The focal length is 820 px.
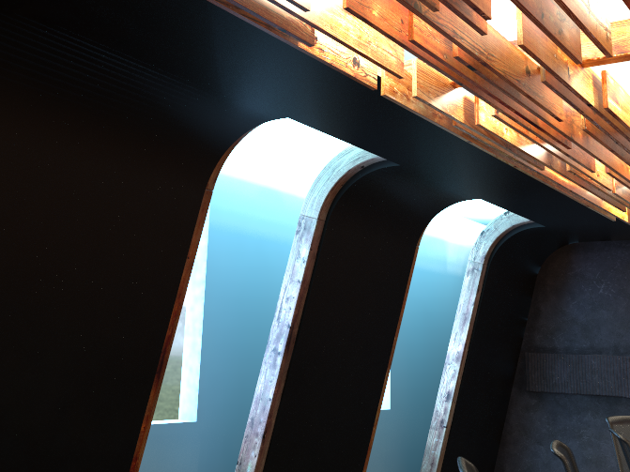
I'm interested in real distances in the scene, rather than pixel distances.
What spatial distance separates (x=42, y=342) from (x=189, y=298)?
267 cm

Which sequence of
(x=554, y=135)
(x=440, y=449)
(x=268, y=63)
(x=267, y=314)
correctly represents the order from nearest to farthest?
1. (x=268, y=63)
2. (x=554, y=135)
3. (x=267, y=314)
4. (x=440, y=449)

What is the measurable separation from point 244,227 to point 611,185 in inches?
125

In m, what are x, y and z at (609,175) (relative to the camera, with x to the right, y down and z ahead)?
(2.06, -0.43, 5.86)

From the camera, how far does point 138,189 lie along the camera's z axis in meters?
4.88

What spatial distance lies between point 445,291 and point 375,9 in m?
8.24

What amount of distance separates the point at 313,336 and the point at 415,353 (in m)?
3.85

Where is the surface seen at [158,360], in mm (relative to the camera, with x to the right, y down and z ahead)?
(-999, 786, 5355)

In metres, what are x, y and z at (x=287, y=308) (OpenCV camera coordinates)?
(-0.21, 0.55, 6.54)

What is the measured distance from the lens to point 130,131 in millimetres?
4661

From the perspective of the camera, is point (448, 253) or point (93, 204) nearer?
point (93, 204)

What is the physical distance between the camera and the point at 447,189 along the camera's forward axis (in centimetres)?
713

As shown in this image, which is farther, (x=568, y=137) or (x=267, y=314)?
(x=267, y=314)

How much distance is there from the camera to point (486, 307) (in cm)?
947

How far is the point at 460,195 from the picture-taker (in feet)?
24.3

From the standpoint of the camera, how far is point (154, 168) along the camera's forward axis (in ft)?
16.2

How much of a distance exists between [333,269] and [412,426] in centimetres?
401

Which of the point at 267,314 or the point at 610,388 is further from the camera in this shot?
the point at 610,388

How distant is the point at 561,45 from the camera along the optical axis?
3.40 m

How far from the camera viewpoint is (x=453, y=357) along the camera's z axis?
30.5 feet

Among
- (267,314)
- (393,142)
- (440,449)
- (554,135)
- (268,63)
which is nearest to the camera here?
(268,63)

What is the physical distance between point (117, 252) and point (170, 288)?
55cm

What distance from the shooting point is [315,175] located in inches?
341
